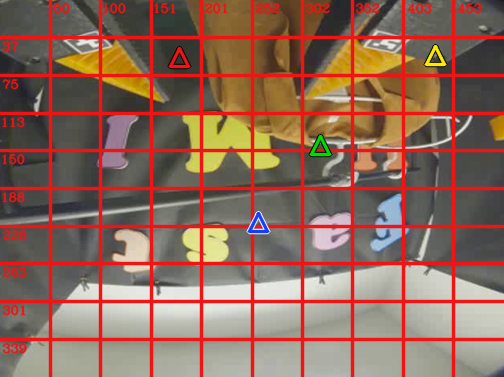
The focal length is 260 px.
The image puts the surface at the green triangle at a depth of 49.7 in.
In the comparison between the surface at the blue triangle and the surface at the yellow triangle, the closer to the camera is the surface at the yellow triangle.
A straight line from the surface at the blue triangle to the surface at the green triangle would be 20.9 in long.
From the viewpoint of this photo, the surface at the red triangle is 37.3 in away.
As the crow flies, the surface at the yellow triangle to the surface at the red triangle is 43.5 in.
